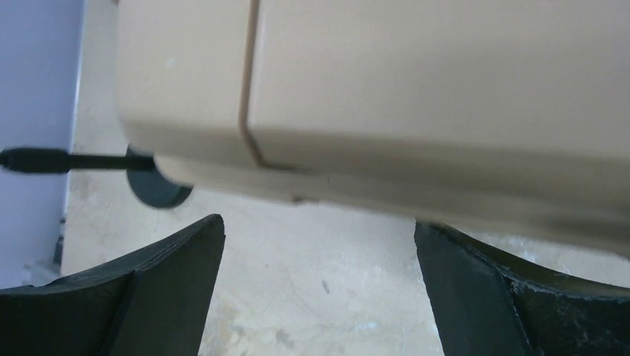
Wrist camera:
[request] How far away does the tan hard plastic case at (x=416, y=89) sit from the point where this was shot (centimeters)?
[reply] Approx. 6.0 cm
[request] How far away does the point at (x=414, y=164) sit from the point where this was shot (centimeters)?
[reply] Approx. 6.6 cm
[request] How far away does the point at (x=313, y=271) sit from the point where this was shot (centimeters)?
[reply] Approx. 31.4 cm
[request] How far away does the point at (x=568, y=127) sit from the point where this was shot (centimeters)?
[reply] Approx. 5.1 cm
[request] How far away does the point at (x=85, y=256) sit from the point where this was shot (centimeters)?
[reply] Approx. 47.2 cm
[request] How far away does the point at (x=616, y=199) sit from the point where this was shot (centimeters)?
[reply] Approx. 5.5 cm
